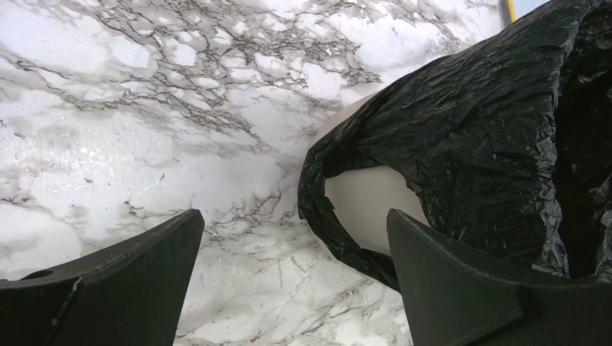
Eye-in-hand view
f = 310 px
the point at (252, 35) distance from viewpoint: 33.1 cm
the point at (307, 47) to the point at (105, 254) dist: 33.2 cm
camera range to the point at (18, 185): 23.0 cm
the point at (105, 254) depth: 9.0 cm
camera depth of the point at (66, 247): 24.4 cm
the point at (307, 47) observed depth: 36.6 cm
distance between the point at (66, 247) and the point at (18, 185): 5.7 cm
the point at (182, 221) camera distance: 12.5 cm
